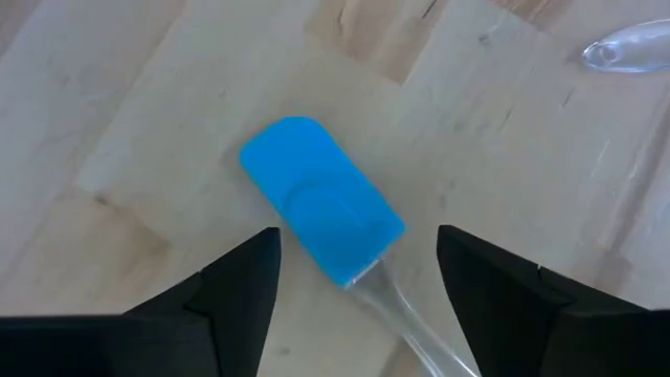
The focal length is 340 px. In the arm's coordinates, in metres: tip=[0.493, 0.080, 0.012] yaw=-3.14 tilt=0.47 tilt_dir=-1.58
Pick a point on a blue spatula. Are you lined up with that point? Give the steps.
Blue spatula: at (318, 214)
Going straight down, the gripper lands at: (363, 243)
Gap right in the image ≈ -0.016 m
Gap up in the image ≈ 0.010 m
Image right, in the arm's axes = (cos(yaw), sin(yaw)) = (cos(-3.14), sin(-3.14)) = (-1.000, -0.002)
Image up, in the arm's axes = (-sin(yaw), cos(yaw)) = (0.002, -1.000)
Move = gap right × image right + gap up × image up = -0.016 × (-1.000, -0.002) + 0.010 × (0.002, -1.000) = (0.016, -0.010) m
New position = tip + move = (0.493, 0.080) + (0.016, -0.010) = (0.509, 0.070) m
Length of the move = √(0.016² + (-0.010)²) = 0.019 m
Lined up (within 0.02 m)? 0.019 < 0.02, so yes
